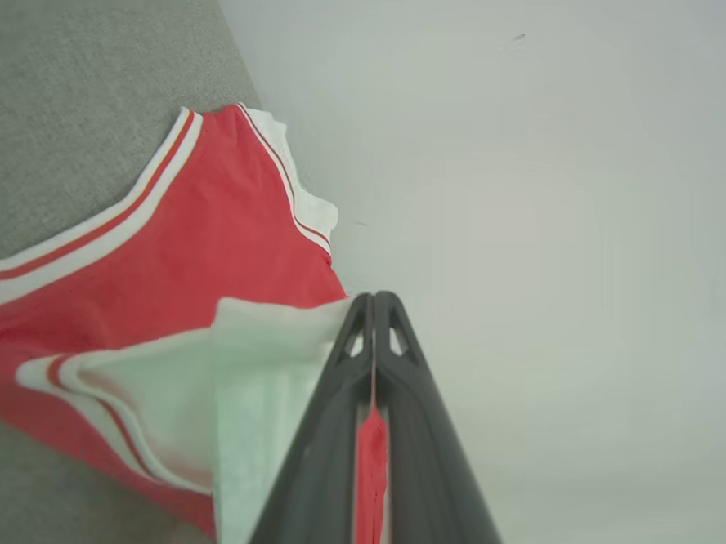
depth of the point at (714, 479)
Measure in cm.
72.1 centimetres
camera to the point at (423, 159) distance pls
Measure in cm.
53.1 centimetres
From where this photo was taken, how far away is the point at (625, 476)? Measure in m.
0.772 metres
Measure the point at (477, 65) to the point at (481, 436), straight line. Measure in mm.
675 millimetres
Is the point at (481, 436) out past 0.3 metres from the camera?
Yes
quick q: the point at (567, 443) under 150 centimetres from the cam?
Yes
